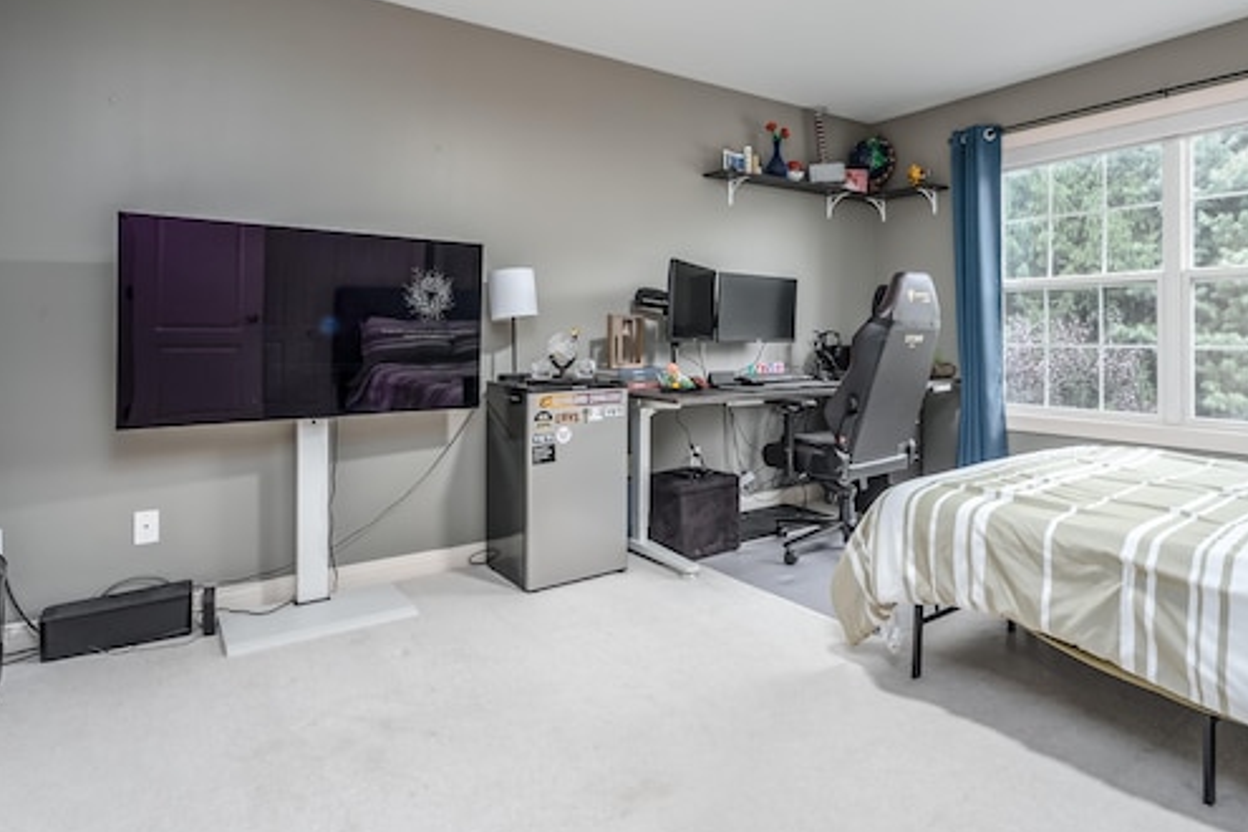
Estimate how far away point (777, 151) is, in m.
4.451
